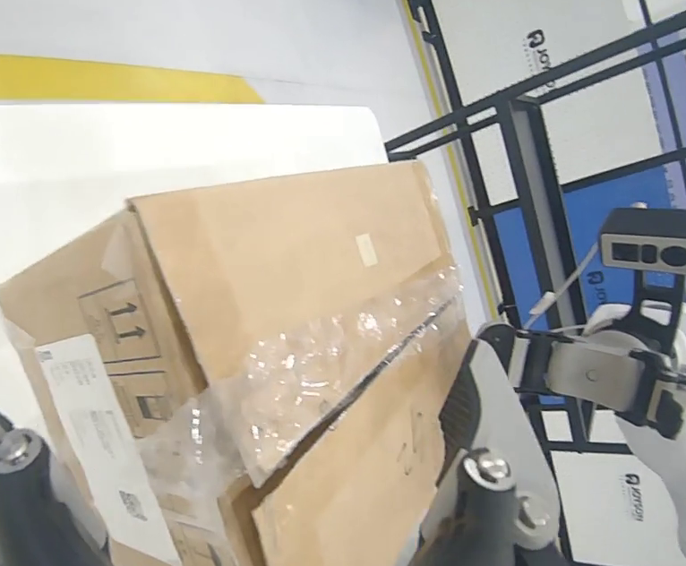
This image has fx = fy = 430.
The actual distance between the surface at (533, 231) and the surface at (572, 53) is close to 227.0 cm.
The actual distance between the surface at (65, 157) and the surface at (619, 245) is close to 39.9 cm.
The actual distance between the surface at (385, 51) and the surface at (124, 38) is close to 177.2 cm.
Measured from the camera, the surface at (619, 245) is 33.4 cm away.
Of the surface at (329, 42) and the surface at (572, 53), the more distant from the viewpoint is the surface at (572, 53).
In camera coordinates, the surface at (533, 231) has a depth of 96.2 cm.
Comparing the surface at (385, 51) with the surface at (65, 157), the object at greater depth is the surface at (385, 51).
